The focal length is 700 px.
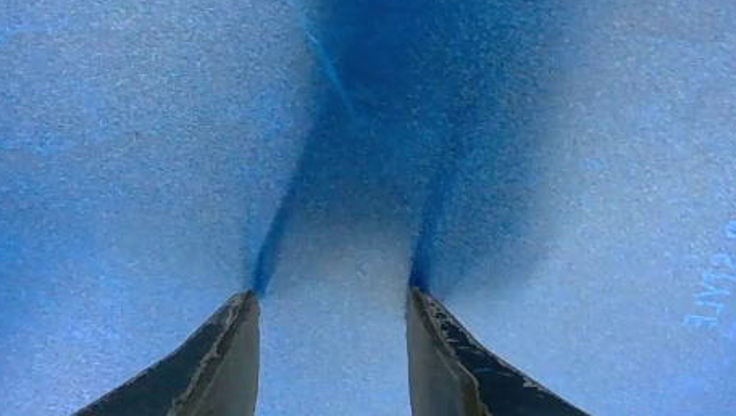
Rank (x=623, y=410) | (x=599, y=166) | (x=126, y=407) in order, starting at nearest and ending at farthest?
(x=126, y=407) → (x=599, y=166) → (x=623, y=410)

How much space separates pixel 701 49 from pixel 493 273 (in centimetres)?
5.7

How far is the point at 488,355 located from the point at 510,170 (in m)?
0.041

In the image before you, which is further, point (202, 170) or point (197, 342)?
point (202, 170)

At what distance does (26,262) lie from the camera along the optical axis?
0.505ft

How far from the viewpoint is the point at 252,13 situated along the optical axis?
12.3 centimetres

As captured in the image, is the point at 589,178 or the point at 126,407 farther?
the point at 589,178

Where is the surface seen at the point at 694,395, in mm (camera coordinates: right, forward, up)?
(74, 160, -43)

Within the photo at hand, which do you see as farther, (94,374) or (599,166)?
(94,374)

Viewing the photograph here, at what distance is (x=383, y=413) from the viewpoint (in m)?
0.169

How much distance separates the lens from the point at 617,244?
14.2 cm

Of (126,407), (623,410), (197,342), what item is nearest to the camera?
(126,407)

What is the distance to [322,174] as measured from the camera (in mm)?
138

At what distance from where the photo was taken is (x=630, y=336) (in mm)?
153

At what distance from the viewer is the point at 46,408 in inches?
6.99

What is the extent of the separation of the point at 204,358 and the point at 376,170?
0.171 ft

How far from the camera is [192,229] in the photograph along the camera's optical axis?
146 mm

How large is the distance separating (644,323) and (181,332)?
4.06 inches

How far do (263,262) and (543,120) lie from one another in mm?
64

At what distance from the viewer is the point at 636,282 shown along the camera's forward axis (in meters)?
0.146

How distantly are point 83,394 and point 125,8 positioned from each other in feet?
0.332

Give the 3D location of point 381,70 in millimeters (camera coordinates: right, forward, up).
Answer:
(2, 127, 25)

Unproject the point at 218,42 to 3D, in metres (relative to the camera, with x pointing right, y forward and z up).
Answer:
(-0.027, 0.126, 0.030)
